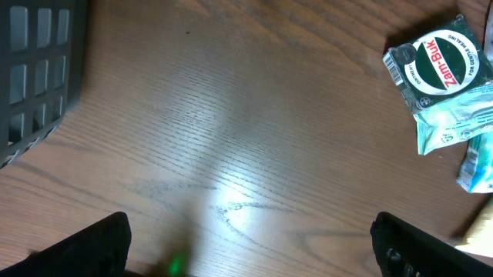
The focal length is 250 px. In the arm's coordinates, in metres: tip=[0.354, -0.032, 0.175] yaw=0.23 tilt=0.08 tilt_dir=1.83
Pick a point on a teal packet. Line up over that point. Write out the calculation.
Teal packet: pixel (474, 179)
Going straight down, the gripper lands at: (248, 108)
Gap right in the image ≈ 0.243 m
Gap up in the image ≈ -0.067 m
Image right, in the arm's axes = (cos(yaw), sin(yaw)) = (cos(0.23), sin(0.23)) = (0.974, 0.228)
Image up, in the arm's axes = (-sin(yaw), cos(yaw)) = (-0.228, 0.974)
Move = gap right × image right + gap up × image up = 0.243 × (0.974, 0.228) + (-0.067) × (-0.228, 0.974) = (0.252, -0.010) m
Goal = tip + move = (0.354, -0.032) + (0.252, -0.010) = (0.606, -0.042) m
Length of the move = √(0.252² + (-0.010)²) = 0.252 m
Lined up already (within 0.02 m)? 0.252 ≥ 0.02, so no
